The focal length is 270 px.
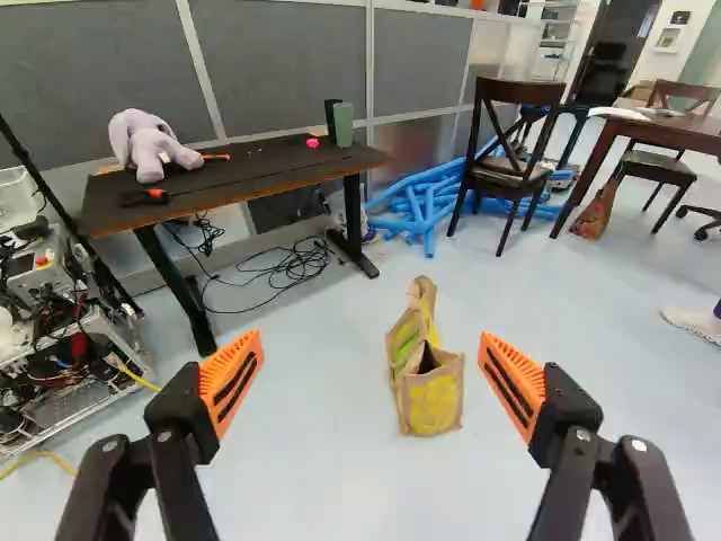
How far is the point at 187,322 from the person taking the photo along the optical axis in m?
1.291

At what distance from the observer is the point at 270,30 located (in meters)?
1.194

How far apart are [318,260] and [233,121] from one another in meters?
0.828

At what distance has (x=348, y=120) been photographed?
4.008 feet

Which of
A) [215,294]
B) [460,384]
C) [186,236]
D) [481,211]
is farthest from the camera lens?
[481,211]

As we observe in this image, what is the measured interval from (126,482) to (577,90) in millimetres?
8551

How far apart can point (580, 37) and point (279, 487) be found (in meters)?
8.638

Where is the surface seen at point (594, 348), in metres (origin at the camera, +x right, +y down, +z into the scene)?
(0.991, 0.301, 1.184)

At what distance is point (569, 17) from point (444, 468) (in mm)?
8503

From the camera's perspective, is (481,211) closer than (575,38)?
Yes

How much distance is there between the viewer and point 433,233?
1909 mm

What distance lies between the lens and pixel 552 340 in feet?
3.993

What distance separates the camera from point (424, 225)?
170.4 cm

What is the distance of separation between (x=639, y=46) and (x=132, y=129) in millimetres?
8220

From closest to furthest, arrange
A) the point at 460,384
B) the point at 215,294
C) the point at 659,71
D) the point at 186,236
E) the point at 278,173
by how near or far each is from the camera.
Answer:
the point at 460,384 < the point at 278,173 < the point at 186,236 < the point at 215,294 < the point at 659,71

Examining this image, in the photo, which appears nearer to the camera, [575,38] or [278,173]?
[278,173]

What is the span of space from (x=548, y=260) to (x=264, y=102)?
1.849 m

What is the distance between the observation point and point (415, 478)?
82.8cm

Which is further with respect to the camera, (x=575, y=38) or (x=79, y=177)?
(x=575, y=38)

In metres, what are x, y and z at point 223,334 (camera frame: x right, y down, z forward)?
(-0.693, 0.245, 1.243)

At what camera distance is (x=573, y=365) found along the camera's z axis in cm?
112.2

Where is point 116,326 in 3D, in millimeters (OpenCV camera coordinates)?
(-875, 153, 899)

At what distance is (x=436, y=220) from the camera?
1767mm
